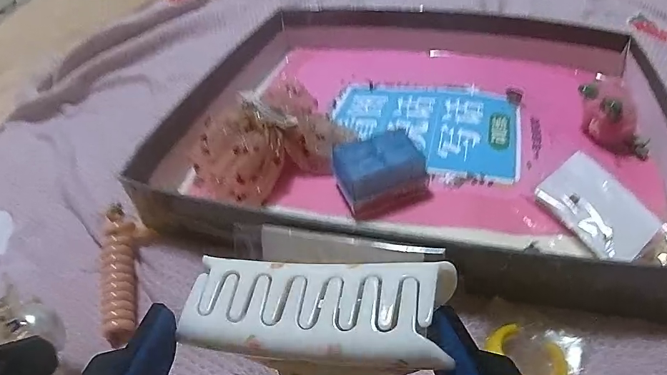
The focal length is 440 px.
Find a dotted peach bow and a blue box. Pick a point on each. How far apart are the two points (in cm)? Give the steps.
Dotted peach bow: pixel (254, 147), depth ≈ 23.6 cm
Blue box: pixel (380, 172), depth ≈ 21.3 cm
Gap across the image ≈ 6.6 cm
Depth gap = 23.6 - 21.3 = 2.3 cm
Straight-line distance = √(gap across the image² + depth gap²) = √(6.6² + 2.3²) = 7.0 cm
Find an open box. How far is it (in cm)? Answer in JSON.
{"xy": [496, 271], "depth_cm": 16.2}
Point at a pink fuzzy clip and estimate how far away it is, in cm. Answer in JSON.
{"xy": [609, 114], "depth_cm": 20.7}
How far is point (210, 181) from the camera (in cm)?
23.7
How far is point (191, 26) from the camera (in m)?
0.430
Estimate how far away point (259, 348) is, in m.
0.105
